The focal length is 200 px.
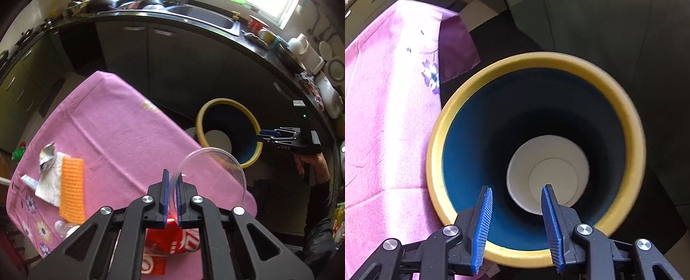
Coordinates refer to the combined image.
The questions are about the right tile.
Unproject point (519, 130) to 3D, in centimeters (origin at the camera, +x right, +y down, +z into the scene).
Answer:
(0.4, -1.4, 30.6)

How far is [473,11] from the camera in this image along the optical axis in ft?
4.528

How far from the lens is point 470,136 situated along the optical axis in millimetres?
271

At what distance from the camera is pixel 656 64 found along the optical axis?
0.331 m

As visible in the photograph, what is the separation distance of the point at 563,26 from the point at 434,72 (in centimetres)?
49.6

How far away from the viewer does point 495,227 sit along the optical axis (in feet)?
0.752

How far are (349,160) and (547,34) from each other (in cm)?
83.0

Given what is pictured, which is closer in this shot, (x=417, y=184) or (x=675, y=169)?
(x=417, y=184)

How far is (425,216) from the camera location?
201mm

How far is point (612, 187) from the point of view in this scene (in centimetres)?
19.6

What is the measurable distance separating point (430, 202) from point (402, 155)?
0.066 metres

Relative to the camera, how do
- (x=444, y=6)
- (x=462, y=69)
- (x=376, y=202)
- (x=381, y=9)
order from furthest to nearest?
(x=444, y=6), (x=381, y=9), (x=462, y=69), (x=376, y=202)

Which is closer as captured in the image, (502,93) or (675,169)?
(502,93)

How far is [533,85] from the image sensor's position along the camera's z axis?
25.4cm

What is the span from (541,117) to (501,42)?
1038mm

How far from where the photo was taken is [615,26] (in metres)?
0.374

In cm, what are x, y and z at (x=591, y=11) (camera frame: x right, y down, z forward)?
(18.9, -32.6, 41.1)
